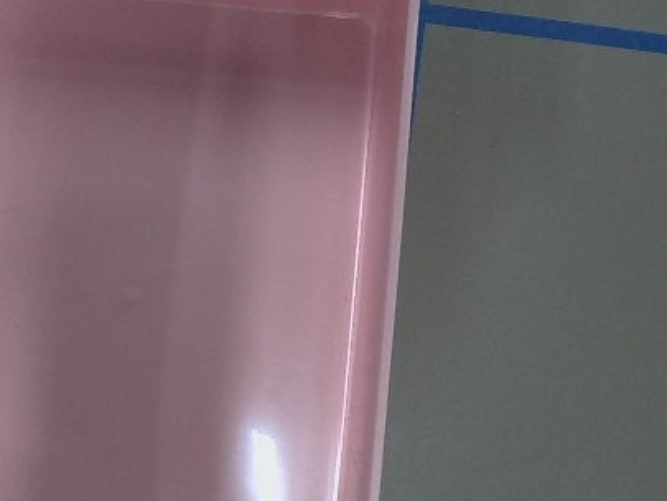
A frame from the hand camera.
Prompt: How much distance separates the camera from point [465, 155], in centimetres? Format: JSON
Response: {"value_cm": 38.8}

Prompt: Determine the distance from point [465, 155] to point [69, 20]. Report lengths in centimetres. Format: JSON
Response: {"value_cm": 21.2}

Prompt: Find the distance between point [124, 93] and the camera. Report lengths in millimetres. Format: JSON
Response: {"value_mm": 383}

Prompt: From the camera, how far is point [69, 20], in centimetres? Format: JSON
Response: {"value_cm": 38.2}

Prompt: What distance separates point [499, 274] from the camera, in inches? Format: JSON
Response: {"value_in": 15.3}

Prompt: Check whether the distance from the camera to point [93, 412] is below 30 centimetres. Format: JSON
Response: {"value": false}

